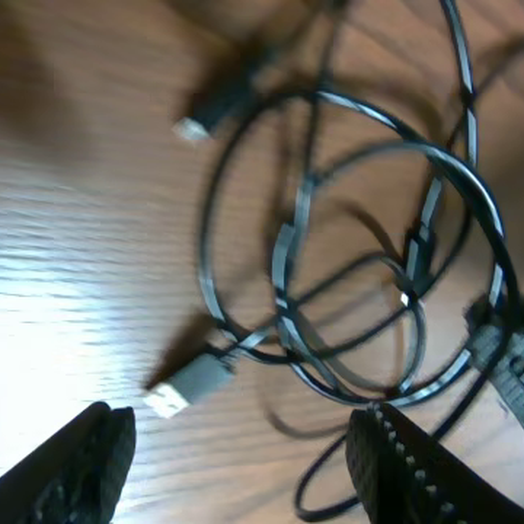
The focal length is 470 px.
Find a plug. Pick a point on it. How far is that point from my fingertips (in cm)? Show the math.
Where the fingertips would meet: at (238, 430), depth ~ 9.5 cm
Plug: at (205, 376), depth ~ 17.9 cm
Forward = object depth - fingertip depth = 17.9 - 9.5 = 8.4 cm
Right of the fingertips ~ -1.3 cm
Down from the fingertips ~ 0.9 cm
Total distance = sqrt(forward**2 + right**2 + down**2) = sqrt(8.4**2 + (-1.3)**2 + 0.9**2) = 8.5 cm
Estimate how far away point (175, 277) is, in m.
0.16
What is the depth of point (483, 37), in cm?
18.5
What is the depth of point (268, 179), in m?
0.17
